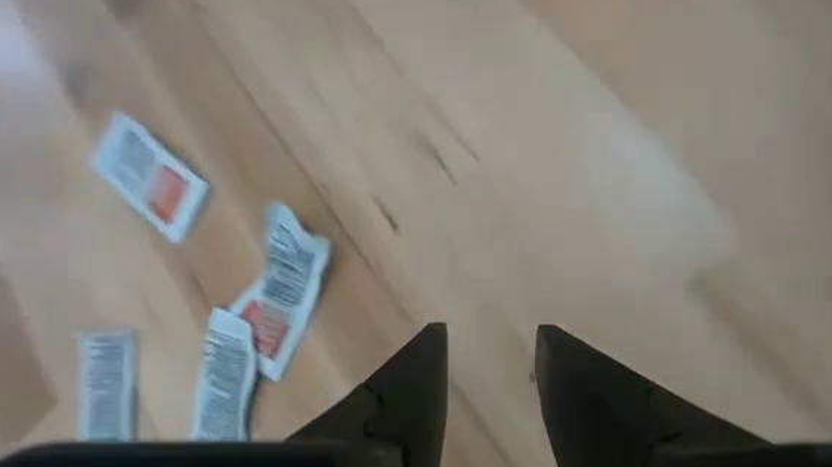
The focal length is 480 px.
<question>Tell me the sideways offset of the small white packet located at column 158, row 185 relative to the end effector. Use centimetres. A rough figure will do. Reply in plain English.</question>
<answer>The lateral move that lines the hand up with the small white packet located at column 158, row 185 is 14 cm to the left.</answer>
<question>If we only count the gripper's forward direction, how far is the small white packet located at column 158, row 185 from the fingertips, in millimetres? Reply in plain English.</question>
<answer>Along where the gripper points, the separation between its tips and the small white packet located at column 158, row 185 is 110 mm.</answer>
